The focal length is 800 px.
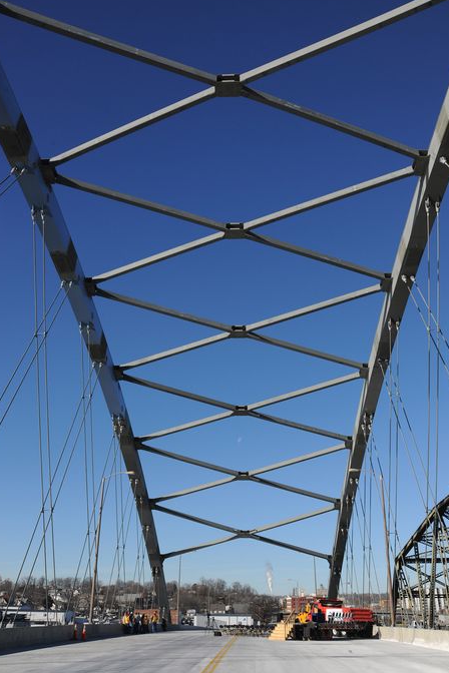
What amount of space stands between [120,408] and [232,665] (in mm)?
26394

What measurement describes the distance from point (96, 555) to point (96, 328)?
40.9 ft

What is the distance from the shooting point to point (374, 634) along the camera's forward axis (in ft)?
117

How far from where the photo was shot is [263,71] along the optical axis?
1966 centimetres

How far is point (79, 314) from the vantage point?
32441 mm

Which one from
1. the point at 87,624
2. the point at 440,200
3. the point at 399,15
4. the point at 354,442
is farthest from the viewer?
the point at 354,442

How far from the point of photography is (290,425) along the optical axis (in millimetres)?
39929

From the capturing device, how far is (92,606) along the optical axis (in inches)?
1512

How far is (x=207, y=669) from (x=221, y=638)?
2727 centimetres

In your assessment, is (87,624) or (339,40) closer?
(339,40)

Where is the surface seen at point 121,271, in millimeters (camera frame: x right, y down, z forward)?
(-3675, -2312, 28673)

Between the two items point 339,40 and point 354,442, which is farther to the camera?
point 354,442

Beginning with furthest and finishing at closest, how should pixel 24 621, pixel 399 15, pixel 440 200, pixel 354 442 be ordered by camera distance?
pixel 24 621 → pixel 354 442 → pixel 440 200 → pixel 399 15

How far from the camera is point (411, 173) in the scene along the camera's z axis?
23485mm

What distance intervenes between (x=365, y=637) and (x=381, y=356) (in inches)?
489

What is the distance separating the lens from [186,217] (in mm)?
25278

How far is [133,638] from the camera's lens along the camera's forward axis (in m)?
34.7

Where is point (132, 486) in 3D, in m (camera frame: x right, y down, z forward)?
(-5.57, 9.11, 48.63)

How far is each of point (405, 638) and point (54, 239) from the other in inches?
738

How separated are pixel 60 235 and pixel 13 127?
20.1 feet

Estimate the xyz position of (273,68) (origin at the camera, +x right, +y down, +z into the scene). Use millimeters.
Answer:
(1176, -6488, 19406)

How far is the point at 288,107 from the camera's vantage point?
2064cm

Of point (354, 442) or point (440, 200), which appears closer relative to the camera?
point (440, 200)
